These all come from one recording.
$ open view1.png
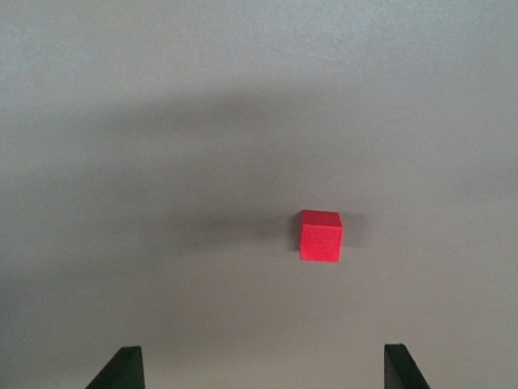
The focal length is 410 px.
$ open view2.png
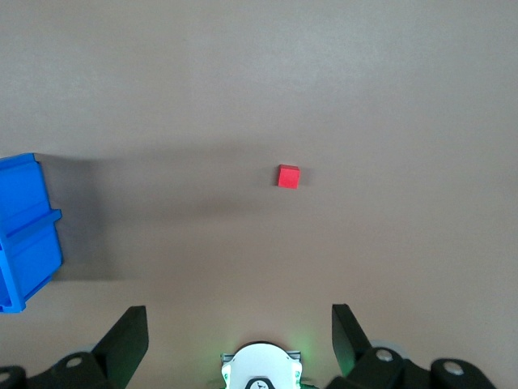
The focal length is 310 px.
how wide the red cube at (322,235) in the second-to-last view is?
37 mm.

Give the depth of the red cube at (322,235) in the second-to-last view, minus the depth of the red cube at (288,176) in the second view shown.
-213 mm.

